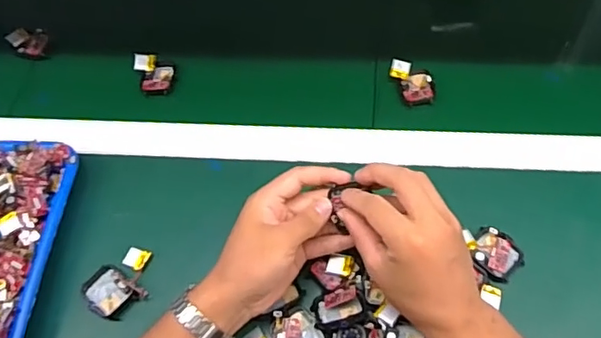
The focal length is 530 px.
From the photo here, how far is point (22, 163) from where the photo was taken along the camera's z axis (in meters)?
0.531

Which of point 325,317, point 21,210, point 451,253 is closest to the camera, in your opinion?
point 451,253

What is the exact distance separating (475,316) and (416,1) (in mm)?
967

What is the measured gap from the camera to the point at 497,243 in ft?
1.509

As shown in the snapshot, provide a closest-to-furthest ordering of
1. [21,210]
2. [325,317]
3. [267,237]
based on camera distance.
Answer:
1. [267,237]
2. [325,317]
3. [21,210]

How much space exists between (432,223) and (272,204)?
130 millimetres

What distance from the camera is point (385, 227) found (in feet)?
1.223

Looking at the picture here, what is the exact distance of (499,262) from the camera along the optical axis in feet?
1.484

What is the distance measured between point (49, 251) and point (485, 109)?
436 millimetres

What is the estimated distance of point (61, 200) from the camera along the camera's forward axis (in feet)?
1.699

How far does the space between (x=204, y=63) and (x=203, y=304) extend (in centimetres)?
30.1

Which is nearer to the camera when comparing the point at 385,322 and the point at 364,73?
the point at 385,322

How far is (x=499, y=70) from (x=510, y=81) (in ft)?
0.062

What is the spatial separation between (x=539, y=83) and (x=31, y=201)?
1.695ft

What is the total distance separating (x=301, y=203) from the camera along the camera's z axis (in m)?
0.448

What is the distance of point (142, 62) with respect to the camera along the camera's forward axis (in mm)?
609

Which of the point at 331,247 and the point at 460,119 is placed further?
the point at 460,119

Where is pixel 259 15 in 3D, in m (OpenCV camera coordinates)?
(-0.101, -0.396, 1.386)

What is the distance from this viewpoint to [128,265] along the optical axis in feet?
1.642

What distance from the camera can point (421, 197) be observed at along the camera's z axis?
1.247ft

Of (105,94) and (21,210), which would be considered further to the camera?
(105,94)

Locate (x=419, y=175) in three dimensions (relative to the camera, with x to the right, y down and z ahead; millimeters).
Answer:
(91, 5, 395)

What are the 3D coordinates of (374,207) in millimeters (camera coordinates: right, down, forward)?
(55, 28, 383)
